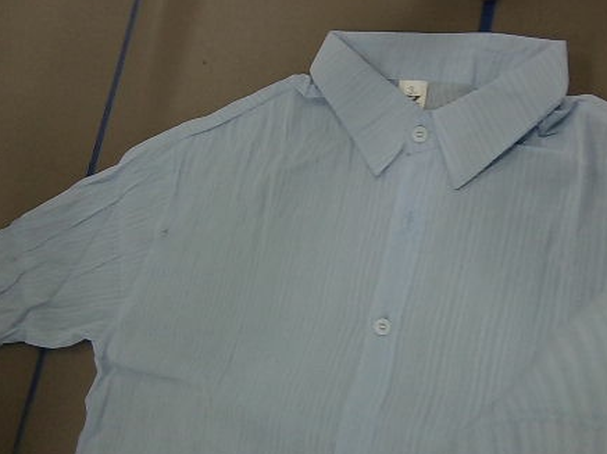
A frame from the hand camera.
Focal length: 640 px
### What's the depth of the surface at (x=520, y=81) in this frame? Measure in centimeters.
Approx. 45.1 centimeters.

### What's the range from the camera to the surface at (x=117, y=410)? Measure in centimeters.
Approx. 59.2 centimeters.

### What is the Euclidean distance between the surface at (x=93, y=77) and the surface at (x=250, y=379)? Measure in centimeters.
Approx. 38.7 centimeters.

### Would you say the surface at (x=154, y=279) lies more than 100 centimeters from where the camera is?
No.

